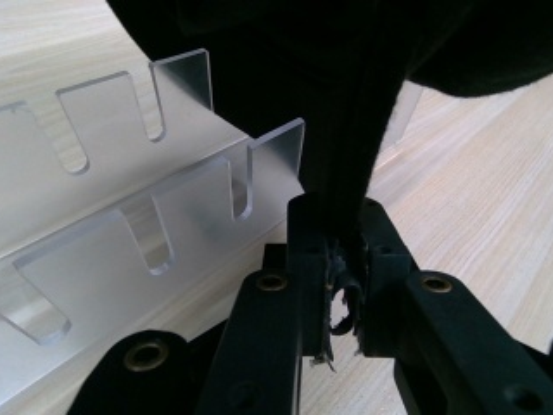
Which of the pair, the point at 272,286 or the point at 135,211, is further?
the point at 135,211

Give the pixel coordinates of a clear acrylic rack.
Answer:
[92, 215]

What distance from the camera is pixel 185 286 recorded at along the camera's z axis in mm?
165

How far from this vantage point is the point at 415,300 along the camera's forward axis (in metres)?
0.067

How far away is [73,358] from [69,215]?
0.067 meters

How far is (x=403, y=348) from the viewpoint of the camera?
76 millimetres

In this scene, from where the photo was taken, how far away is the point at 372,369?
15.5cm

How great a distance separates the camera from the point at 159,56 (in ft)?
0.597

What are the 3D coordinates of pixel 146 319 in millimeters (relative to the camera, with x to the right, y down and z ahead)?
(-54, 46, 158)

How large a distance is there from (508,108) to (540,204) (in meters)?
0.124

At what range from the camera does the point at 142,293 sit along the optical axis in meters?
0.143

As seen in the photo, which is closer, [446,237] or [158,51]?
[158,51]

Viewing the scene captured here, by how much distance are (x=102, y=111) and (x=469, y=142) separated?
0.812 feet

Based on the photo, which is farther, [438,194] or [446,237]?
[438,194]

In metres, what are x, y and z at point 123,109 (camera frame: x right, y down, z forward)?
(-0.065, -0.042, 0.164)

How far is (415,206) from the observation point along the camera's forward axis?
0.223 metres

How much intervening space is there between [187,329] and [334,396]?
6.6 centimetres

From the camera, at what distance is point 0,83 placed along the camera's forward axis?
25.5 cm
